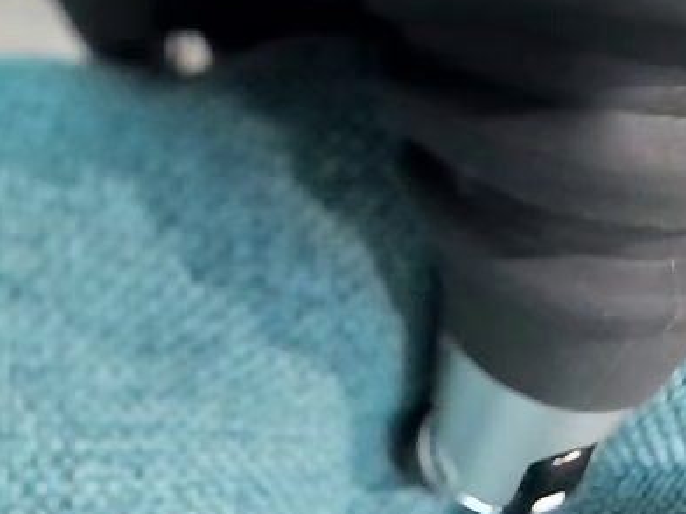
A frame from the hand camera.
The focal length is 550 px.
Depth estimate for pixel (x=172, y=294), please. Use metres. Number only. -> 0.080
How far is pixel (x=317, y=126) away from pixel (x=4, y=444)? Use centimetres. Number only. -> 6.3
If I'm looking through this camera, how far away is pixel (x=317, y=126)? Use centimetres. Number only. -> 8.3
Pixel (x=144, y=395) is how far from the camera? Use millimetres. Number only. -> 77
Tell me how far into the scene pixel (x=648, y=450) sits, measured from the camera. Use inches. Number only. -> 3.7
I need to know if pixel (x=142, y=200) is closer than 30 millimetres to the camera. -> No
